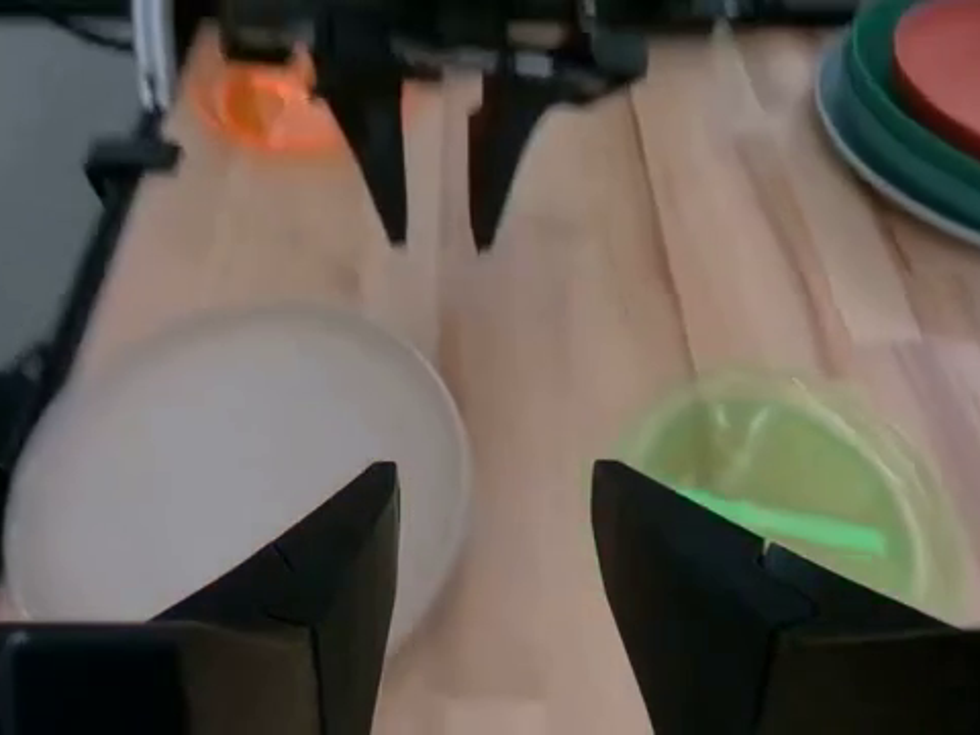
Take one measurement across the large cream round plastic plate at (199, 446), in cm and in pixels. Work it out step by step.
True span ≈ 20.2 cm
Edge pixels: (27, 449), (466, 490)
Span in the image = √((466 − 27)² + (490 − 449)²) = 441 px
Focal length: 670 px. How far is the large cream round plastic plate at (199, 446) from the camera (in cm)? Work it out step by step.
Distance = focal length × true span / span in the image = 670 × 20.2 / 441 = 30.7 cm
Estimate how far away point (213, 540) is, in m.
0.296
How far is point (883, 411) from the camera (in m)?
0.337
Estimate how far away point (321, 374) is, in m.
0.344
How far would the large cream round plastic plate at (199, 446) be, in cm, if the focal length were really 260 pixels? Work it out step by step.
Distance = focal length × true span / span in the image = 260 × 20.2 / 441 = 11.9 cm
